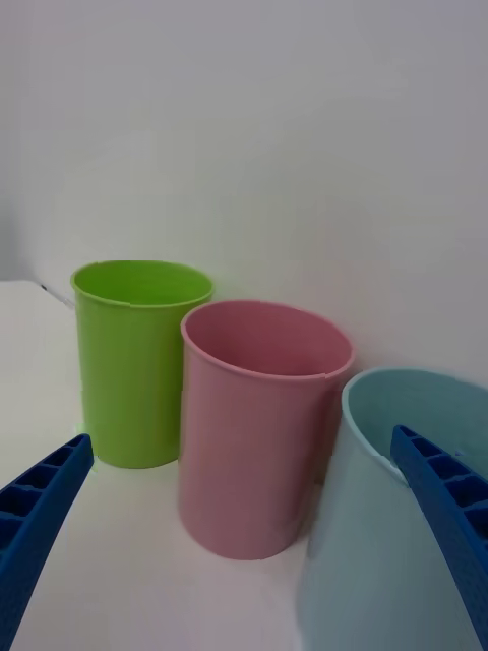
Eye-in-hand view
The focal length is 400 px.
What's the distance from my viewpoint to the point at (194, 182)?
Around 21.5 in

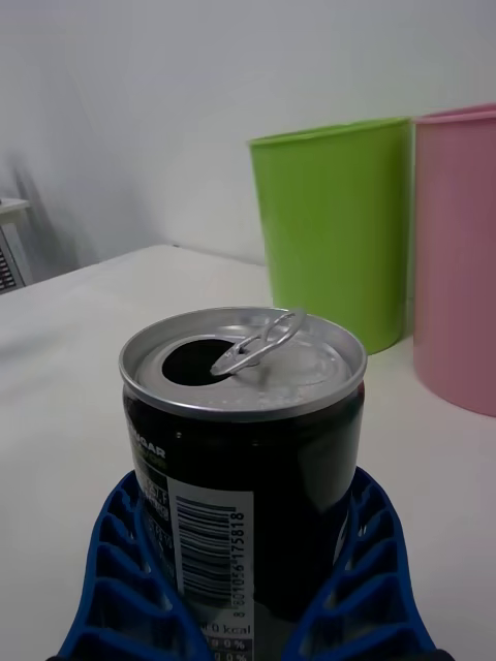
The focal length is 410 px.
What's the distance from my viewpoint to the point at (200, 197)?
Around 32.1 in

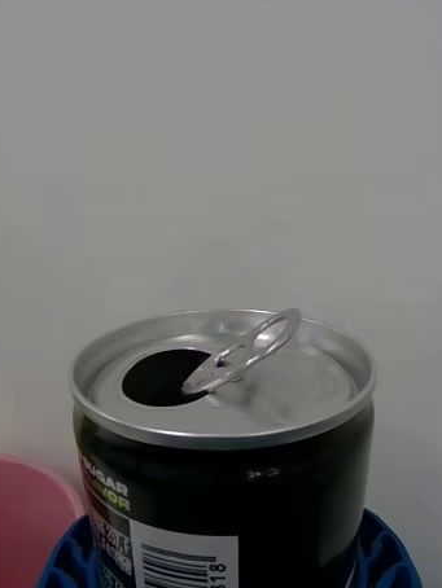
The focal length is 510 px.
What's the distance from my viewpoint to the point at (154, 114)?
Around 9.1 in

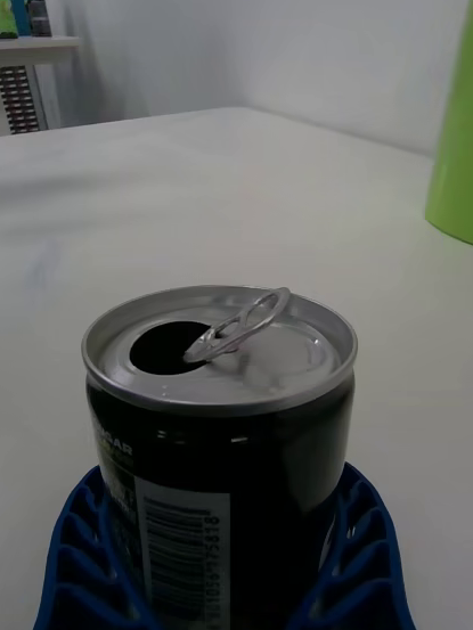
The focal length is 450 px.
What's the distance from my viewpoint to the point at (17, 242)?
Around 14.9 in

